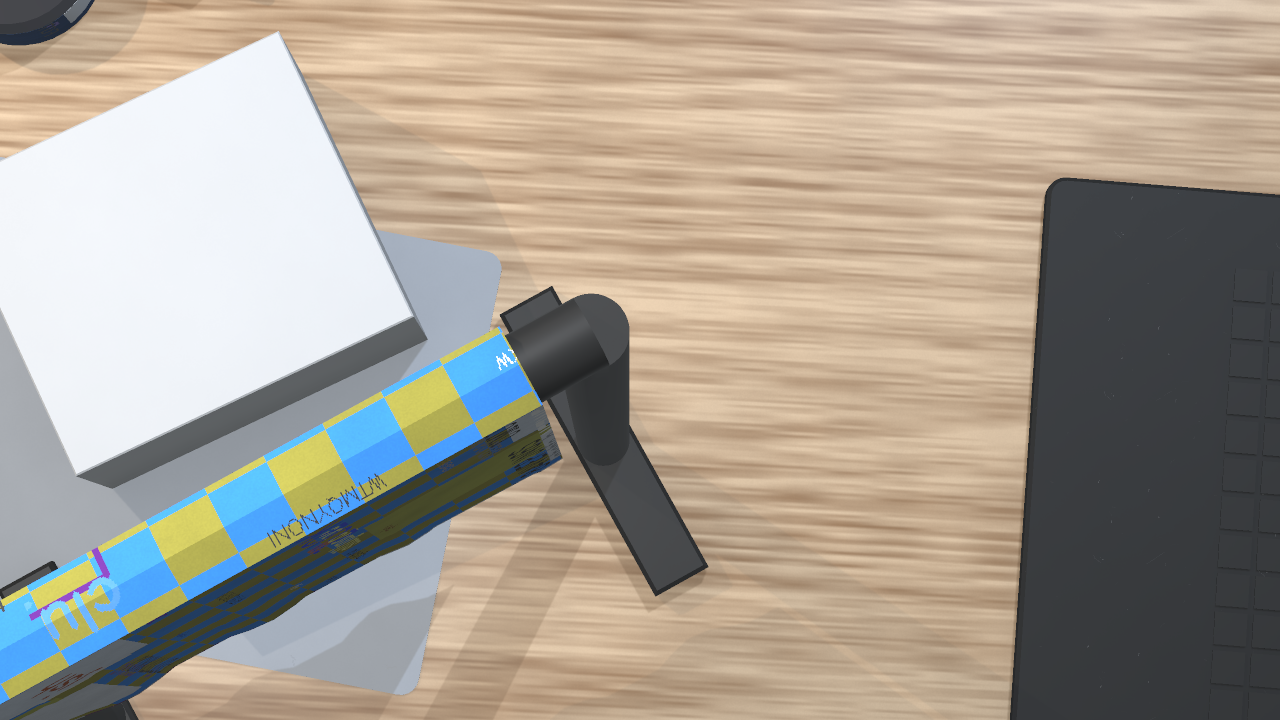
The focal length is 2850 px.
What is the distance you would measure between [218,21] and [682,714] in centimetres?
42.1

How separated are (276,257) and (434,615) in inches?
8.01

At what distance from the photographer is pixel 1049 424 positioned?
1.413m

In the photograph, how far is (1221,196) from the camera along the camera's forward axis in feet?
4.676

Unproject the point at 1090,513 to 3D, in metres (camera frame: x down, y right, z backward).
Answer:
(0.076, 0.223, -1.408)

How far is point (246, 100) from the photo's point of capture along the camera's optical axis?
1.343m

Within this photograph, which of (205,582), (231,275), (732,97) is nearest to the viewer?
(205,582)

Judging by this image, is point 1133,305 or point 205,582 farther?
point 1133,305

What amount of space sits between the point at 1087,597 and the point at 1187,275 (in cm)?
16.8

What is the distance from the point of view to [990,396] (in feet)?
4.678

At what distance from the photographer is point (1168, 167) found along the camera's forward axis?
4.720ft

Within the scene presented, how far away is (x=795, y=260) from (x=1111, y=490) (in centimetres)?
19.4

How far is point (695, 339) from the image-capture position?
1.429 metres

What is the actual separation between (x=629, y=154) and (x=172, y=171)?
0.777 feet

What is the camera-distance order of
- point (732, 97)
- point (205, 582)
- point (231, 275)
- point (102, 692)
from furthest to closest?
point (732, 97)
point (231, 275)
point (102, 692)
point (205, 582)

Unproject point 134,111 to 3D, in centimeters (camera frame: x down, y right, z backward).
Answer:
(-11.7, -23.8, -134.2)

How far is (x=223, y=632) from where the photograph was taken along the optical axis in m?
1.086

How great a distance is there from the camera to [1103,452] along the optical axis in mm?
1411

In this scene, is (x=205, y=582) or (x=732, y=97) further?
(x=732, y=97)

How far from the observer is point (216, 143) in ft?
4.398

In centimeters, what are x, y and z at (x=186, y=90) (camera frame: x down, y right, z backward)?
(-12.7, -21.4, -134.3)

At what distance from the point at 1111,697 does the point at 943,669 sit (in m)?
0.083
